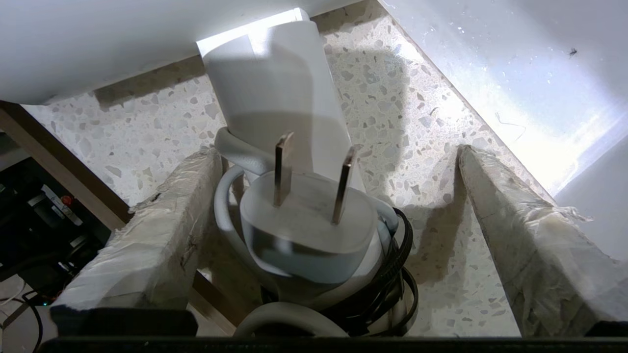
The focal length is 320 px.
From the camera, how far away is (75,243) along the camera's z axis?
2.649 ft

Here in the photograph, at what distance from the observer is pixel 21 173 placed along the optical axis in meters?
0.734

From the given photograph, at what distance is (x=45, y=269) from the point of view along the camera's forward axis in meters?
0.896

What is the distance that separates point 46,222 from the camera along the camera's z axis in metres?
0.791

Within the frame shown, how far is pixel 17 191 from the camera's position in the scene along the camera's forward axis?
2.507 ft
